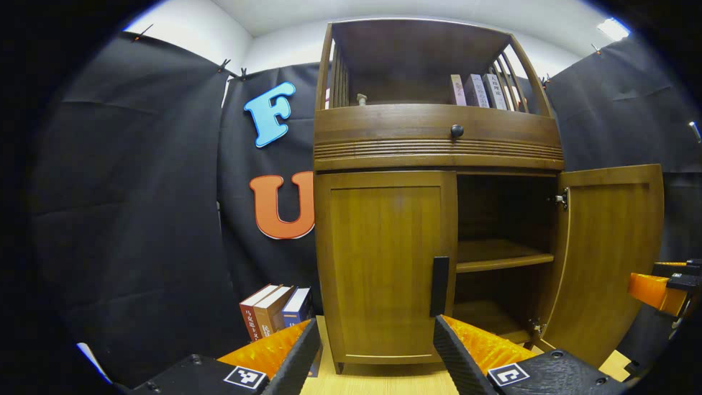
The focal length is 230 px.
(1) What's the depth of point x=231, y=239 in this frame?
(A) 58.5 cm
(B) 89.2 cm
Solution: B
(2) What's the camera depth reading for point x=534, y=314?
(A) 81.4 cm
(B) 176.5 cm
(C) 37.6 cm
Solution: C
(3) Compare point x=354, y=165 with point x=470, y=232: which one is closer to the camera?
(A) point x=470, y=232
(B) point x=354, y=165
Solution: B
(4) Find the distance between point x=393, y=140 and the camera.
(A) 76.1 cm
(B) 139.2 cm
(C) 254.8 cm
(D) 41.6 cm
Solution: D
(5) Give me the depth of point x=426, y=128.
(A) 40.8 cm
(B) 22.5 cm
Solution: A
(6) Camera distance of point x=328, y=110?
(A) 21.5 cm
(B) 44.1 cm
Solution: B
